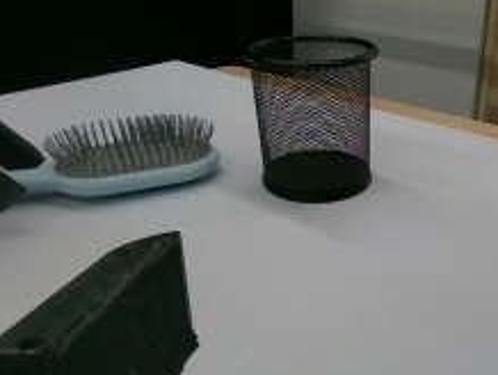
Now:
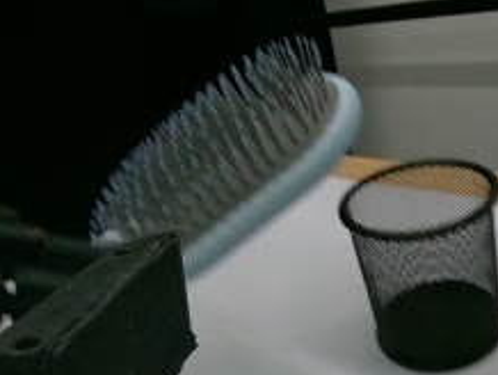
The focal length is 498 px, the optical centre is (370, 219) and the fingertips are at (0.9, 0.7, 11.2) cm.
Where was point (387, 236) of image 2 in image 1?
[278, 67]
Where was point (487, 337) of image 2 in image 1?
[352, 184]
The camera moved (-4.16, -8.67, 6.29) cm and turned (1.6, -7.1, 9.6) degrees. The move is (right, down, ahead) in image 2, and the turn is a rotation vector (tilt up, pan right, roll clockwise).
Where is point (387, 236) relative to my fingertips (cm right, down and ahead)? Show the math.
In image 1: (278, 67)
Lens distortion: small
With the camera's turn undone = (278, 67) rotated by (-1.6, 7.1, -9.6) degrees = (319, 96)
Shift in y = 96 − 236 = -140 px
Pixels from centre = 96 − 219 = -123 px
Depth = (focal length × move down − pixels from centre × move ahead) ÷ shift = (498 × (-8.67) − (-123) × 6.29) ÷ (-140) = (-4317.66 − (-773.67)) ÷ (-140) = -3543.99 ÷ (-140) = 25.3 cm
Right of the camera = (x − centre x) × depth ÷ focal length = (387 − 370) × 25.3 ÷ 498 = 0.9 cm
Down from the camera = (y − centre y) × depth ÷ focal length = (236 − 219) × 25.3 ÷ 498 = 0.9 cm
From the fingertips = (right, down, depth) − fingertips = (0.9, 0.9, 25.3) − (0.9, 0.7, 11.2) = (0.0, 0.2, 14.1) cm
Between the fingers? no
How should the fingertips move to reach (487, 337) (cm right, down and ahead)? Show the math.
In image 1: (352, 184)
Lens distortion: small
With the camera's turn undone = (352, 184) rotated by (-1.6, 7.1, -9.6) degrees = (409, 196)
Shift in y = 196 − 337 = -141 px
Pixels from centre = 196 − 219 = -23 px
Depth = (focal length × move down − pixels from centre × move ahead) ÷ shift = (498 × (-8.67) − (-23) × 6.29) ÷ (-141) = (-4317.66 − (-144.67)) ÷ (-141) = -4172.99 ÷ (-141) = 29.6 cm
Right of the camera = (x − centre x) × depth ÷ focal length = (487 − 370) × 29.6 ÷ 498 = 7.0 cm
Down from the camera = (y − centre y) × depth ÷ focal length = (337 − 219) × 29.6 ÷ 498 = 7.0 cm
From the fingertips = (right, down, depth) − fingertips = (7.0, 7.0, 29.6) − (0.9, 0.7, 11.2) = (6.1, 6.3, 18.4) cm
Between the fingers? no
